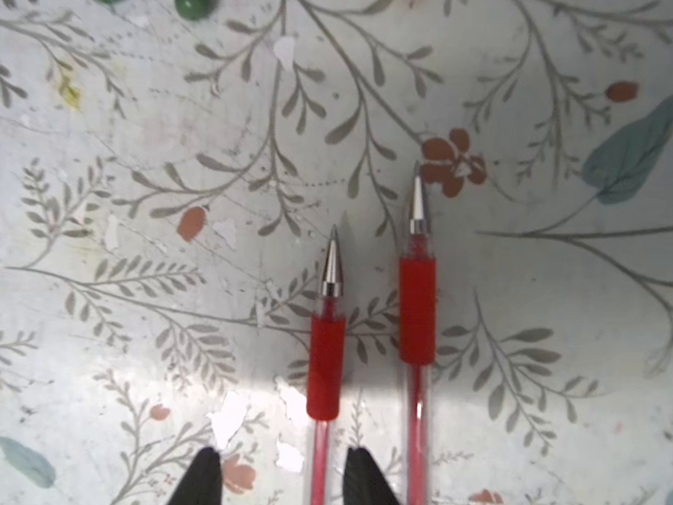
Lining my fingers up with the red-banded pen @ (323, 360) takes a sideways move of 10 millimeters to the right.
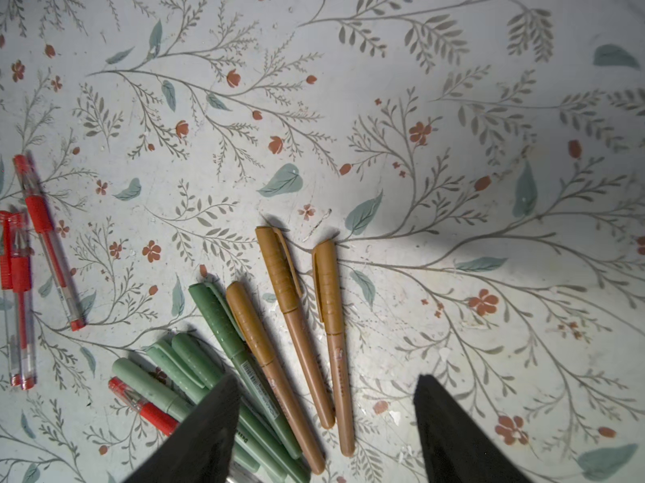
Lining my fingers up with the ribbed gold-brown caps @ (278, 268) takes a sideways move of 37 millimeters to the left.
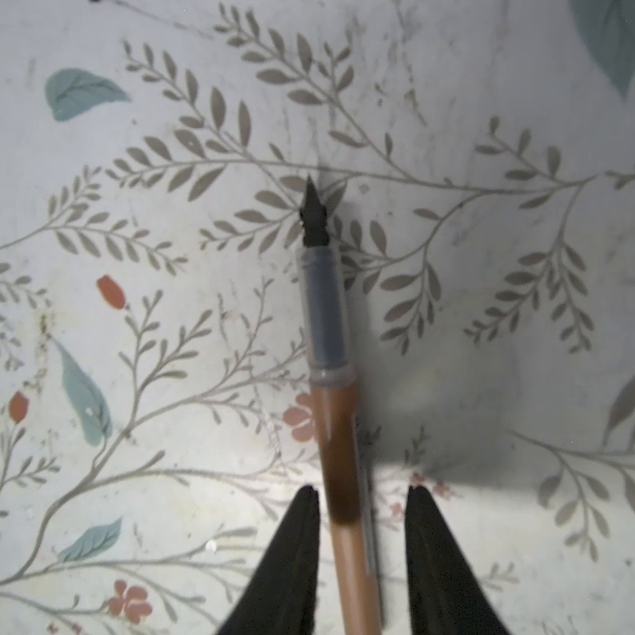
Lining my fingers up with the uncapped gold-brown pen @ (334, 429) takes a sideways move of 9 millimeters to the left.
